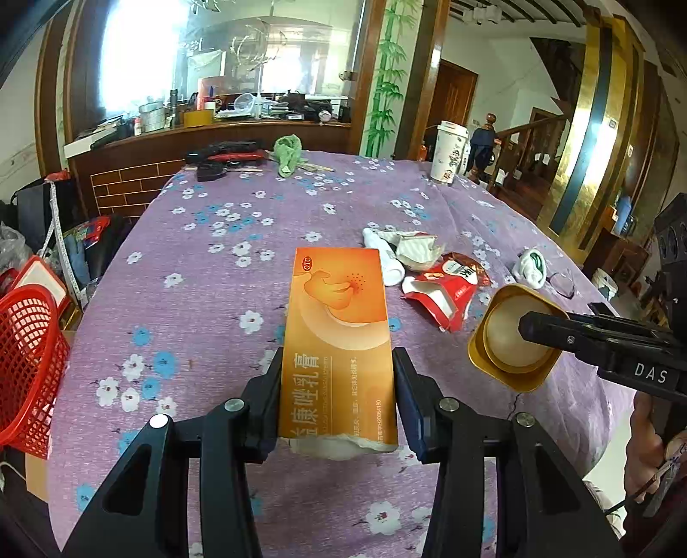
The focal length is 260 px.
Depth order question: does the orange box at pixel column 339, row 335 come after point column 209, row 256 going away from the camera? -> No.
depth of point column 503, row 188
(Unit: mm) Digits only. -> 2658
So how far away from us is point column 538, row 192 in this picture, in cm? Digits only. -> 223.8
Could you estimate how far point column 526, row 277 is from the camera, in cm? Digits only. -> 32.9
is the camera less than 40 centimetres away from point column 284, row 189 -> No.
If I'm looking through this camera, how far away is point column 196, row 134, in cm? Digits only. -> 66.6
